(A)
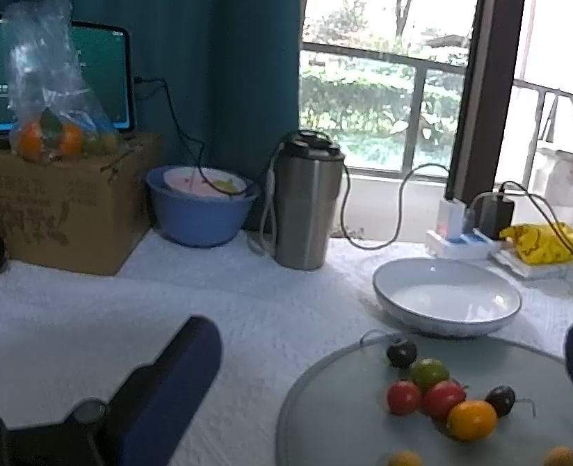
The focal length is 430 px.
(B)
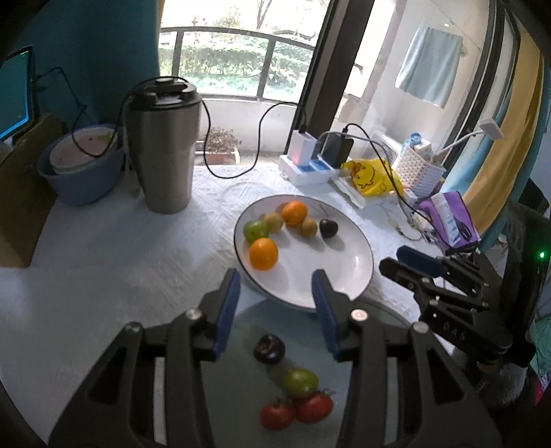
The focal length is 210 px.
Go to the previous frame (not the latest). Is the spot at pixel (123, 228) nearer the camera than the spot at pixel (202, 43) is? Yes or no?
Yes
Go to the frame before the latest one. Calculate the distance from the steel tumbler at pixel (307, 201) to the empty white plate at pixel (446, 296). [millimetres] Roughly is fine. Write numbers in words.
Two hundred eight millimetres
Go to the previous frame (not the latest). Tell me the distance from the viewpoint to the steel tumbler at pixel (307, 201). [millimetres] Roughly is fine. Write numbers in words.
Five hundred twenty-three millimetres
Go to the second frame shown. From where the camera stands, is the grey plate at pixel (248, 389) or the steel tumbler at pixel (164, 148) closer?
The grey plate
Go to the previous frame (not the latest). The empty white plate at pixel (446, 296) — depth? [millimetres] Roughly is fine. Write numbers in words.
Four hundred ninety-two millimetres
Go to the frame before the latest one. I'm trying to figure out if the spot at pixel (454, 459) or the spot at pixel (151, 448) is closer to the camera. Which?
The spot at pixel (151, 448)
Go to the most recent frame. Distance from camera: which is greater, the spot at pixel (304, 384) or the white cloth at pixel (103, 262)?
The white cloth at pixel (103, 262)
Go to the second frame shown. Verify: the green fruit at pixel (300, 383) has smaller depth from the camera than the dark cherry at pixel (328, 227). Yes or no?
Yes
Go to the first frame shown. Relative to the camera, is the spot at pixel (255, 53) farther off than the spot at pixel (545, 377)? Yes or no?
Yes
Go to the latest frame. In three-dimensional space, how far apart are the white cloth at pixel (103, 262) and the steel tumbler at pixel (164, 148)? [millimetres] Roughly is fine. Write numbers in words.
One hundred fifty-one millimetres
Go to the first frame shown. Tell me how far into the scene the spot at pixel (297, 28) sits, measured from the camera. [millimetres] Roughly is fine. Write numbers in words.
Five hundred nine millimetres
